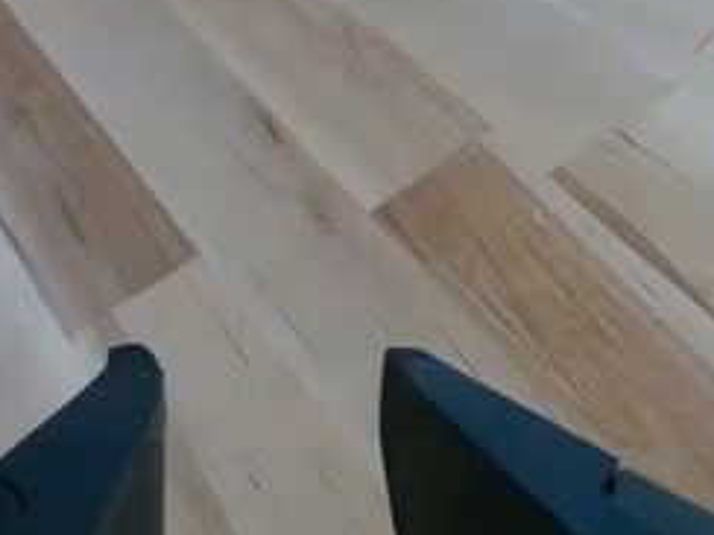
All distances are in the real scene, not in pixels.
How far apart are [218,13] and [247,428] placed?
0.148 m

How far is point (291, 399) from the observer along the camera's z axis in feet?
0.788

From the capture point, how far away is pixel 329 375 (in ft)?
0.796

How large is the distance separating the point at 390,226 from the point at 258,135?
52 millimetres

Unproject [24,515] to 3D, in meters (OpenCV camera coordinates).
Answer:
(-0.023, 0.017, 0.064)

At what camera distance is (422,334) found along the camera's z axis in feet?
0.810

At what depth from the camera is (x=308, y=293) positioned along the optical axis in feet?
0.837

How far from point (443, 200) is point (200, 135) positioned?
0.251 ft

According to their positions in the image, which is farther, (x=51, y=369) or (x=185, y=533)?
(x=51, y=369)

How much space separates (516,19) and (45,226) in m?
0.157

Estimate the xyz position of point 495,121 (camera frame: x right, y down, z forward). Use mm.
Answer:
(38, -42, 280)

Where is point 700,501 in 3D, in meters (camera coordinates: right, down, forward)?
(0.072, 0.050, 0.222)

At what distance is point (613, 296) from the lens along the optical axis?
0.249m

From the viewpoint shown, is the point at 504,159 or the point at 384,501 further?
the point at 504,159

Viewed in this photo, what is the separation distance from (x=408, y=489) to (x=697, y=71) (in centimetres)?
22.0

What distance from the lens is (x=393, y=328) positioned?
0.248 m

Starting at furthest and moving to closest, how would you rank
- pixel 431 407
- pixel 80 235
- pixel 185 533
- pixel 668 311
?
1. pixel 80 235
2. pixel 668 311
3. pixel 185 533
4. pixel 431 407

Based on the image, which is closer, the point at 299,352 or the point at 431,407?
the point at 431,407

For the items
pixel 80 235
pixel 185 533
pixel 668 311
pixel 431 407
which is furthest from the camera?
pixel 80 235

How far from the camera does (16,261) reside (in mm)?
268

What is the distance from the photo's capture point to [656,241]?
0.256 meters

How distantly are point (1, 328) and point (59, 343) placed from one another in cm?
1.9

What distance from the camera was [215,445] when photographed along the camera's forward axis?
0.235 m
